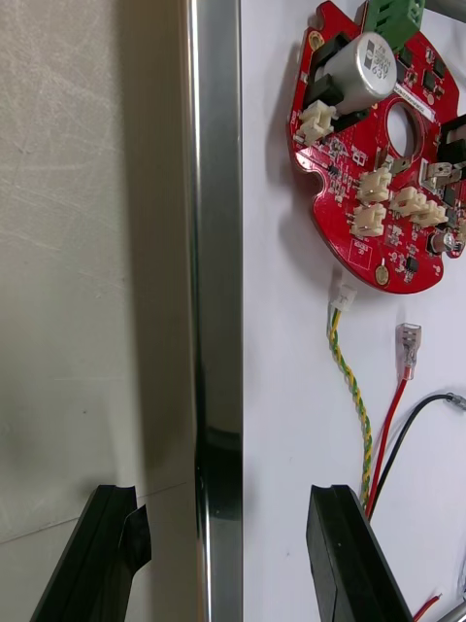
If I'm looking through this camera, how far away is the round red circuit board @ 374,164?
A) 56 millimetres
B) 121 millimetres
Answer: B) 121 millimetres
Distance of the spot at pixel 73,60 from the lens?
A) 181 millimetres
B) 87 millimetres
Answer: B) 87 millimetres
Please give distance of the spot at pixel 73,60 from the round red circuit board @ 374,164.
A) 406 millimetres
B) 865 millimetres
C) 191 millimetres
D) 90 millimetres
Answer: D) 90 millimetres
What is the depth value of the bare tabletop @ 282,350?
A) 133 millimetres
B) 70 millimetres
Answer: A) 133 millimetres
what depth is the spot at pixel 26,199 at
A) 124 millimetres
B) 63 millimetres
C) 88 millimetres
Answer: C) 88 millimetres
